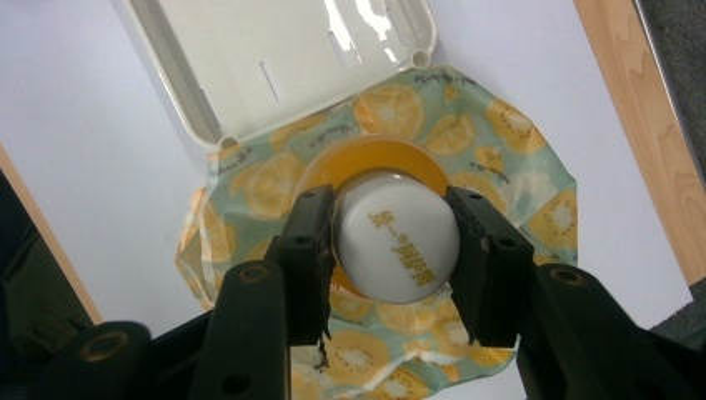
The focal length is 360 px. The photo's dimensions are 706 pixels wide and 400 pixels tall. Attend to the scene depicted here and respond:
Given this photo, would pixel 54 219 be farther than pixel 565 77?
No

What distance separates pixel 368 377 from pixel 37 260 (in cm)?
34.6

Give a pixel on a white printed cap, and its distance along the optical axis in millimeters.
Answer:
(398, 239), 90 millimeters

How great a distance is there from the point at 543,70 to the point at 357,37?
176mm

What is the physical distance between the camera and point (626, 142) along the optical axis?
0.345 meters

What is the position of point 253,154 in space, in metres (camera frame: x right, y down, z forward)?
(-0.069, -0.033, 0.255)

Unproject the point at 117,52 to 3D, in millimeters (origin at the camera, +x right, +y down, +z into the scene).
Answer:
(-189, -120, 289)

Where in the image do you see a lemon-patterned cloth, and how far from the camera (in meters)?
[500,142], 0.259 meters

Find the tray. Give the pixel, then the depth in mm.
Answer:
(192, 92), 285 mm

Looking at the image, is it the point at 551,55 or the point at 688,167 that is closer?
the point at 551,55

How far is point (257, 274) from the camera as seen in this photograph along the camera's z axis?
7.4cm

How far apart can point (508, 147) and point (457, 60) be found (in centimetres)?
11.3

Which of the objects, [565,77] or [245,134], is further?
[565,77]

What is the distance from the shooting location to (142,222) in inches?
11.80

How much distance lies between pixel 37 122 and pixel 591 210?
491 millimetres

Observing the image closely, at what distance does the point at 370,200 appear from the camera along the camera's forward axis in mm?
90

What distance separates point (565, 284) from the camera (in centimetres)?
6.9

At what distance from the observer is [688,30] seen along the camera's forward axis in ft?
3.342

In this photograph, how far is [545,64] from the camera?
13.09 inches

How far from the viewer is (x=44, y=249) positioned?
1.187 feet
